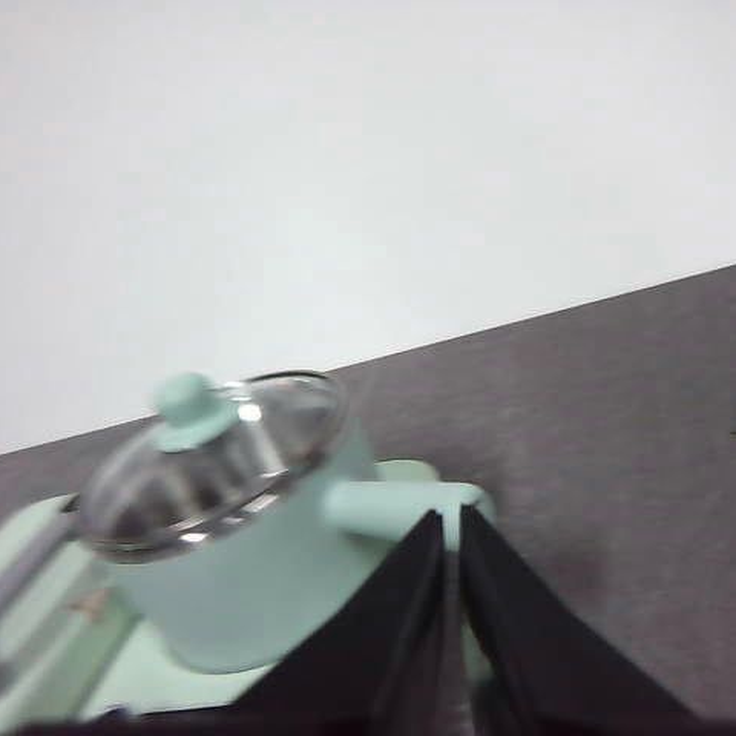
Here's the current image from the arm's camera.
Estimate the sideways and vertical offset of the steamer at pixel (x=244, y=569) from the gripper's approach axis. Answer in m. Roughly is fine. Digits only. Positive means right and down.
[-0.10, 0.14]
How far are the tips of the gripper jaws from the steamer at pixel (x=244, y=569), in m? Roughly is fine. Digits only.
0.24
